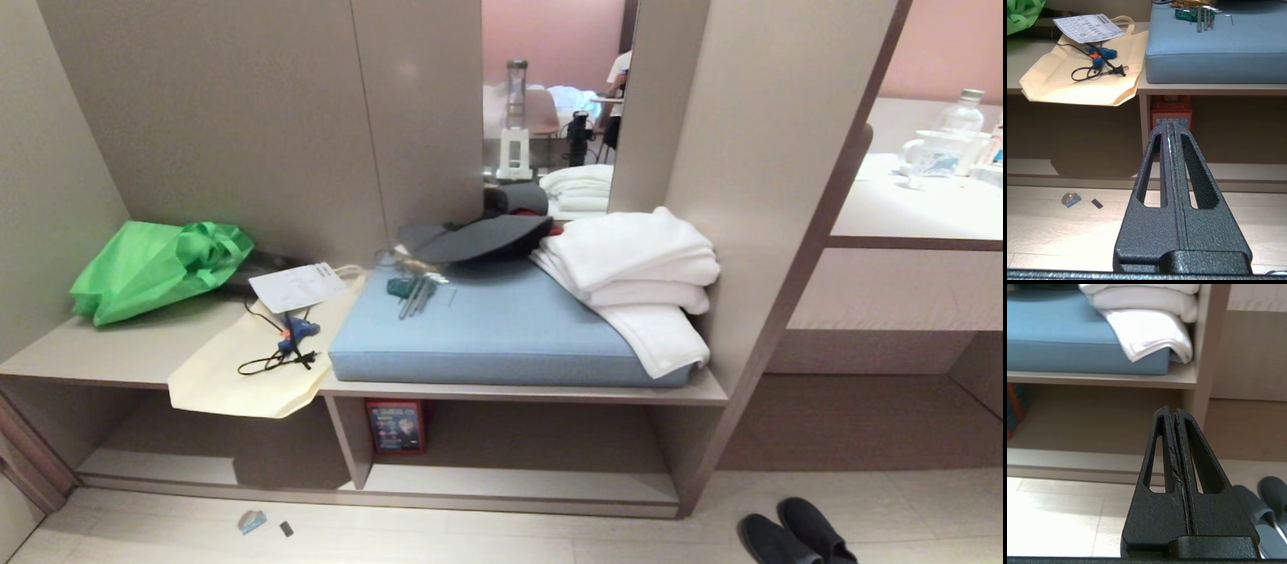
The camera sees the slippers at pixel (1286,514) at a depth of 0.767 m.
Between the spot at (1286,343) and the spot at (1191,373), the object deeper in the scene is the spot at (1286,343).
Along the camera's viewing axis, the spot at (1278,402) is 1.194 m out.
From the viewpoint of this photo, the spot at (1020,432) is 0.969 m away.
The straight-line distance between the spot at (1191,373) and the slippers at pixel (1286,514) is 0.542 m.
